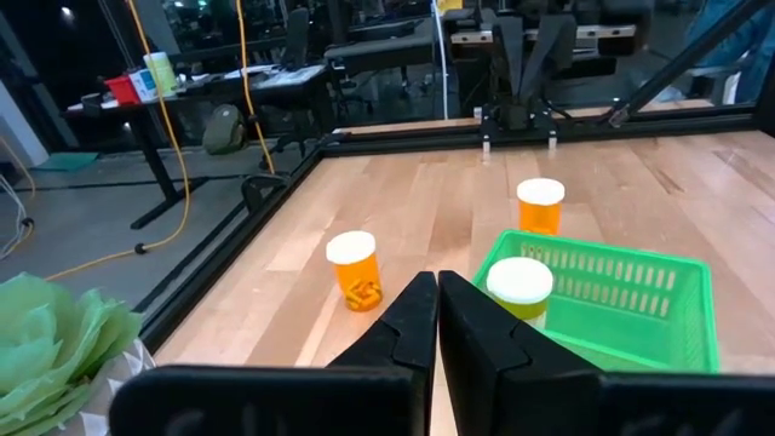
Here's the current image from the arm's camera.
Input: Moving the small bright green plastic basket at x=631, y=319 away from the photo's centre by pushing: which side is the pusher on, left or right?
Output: Left.
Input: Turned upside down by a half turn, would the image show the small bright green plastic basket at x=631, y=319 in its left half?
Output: Yes.
